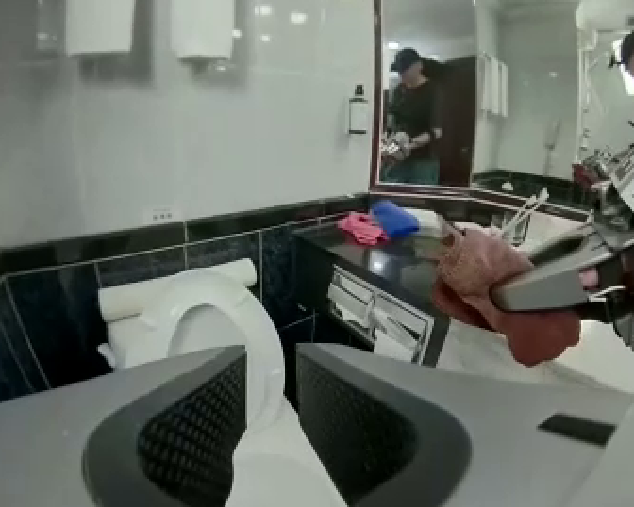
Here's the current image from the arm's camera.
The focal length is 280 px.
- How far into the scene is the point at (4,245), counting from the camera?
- 0.413 m
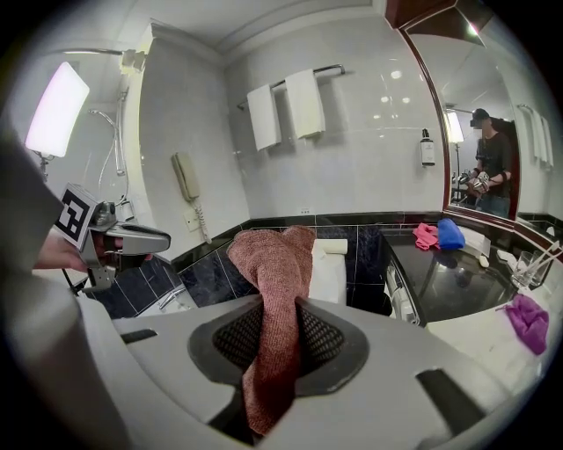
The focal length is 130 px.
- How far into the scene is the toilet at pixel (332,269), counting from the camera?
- 0.551 m
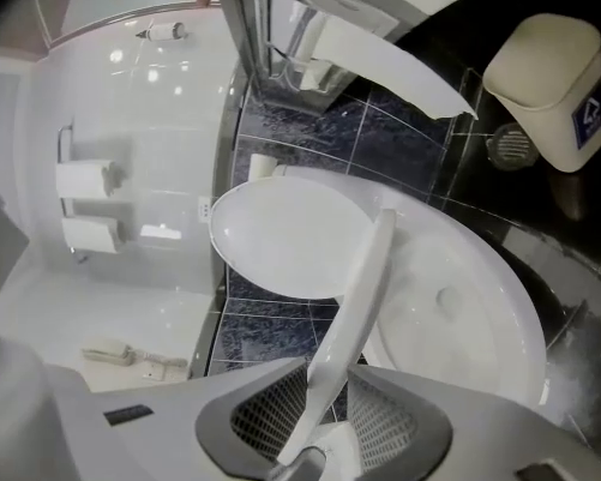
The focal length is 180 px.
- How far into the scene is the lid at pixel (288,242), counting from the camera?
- 0.502 m
